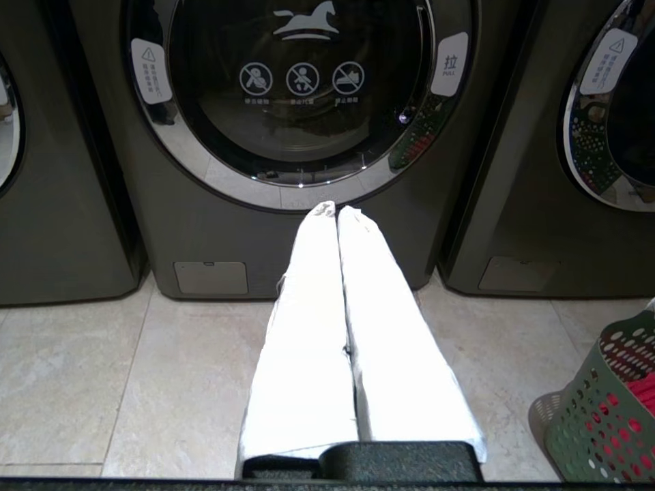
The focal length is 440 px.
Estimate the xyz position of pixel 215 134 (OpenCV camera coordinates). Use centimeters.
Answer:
(-19.6, -19.5, 77.5)

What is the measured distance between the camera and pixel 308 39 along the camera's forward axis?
27.06 inches

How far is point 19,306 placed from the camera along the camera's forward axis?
103.6 centimetres

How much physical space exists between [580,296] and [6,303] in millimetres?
1393

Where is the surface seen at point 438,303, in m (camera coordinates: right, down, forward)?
(0.272, 0.143, 1.133)

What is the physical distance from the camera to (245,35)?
67.1cm

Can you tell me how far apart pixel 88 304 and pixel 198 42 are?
713 millimetres

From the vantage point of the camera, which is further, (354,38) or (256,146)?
(256,146)

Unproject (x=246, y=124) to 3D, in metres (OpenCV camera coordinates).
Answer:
(-0.140, -0.210, 0.773)

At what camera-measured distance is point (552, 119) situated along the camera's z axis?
806 mm

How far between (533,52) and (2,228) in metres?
1.033

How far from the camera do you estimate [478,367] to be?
1.007 meters

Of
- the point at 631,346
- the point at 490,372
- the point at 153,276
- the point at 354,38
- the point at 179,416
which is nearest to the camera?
the point at 354,38

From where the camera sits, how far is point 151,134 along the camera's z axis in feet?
2.473

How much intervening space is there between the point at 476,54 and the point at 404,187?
26.5 centimetres

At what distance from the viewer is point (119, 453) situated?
0.811m

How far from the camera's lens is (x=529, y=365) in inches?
40.12

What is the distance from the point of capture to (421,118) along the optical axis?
2.620 feet

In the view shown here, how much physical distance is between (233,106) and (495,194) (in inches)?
21.40

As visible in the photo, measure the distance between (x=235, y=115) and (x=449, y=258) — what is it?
0.636 m

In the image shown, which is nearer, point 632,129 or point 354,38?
point 354,38

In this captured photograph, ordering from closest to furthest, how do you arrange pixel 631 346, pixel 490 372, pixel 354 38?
1. pixel 354 38
2. pixel 631 346
3. pixel 490 372

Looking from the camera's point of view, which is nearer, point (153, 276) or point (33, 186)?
point (33, 186)
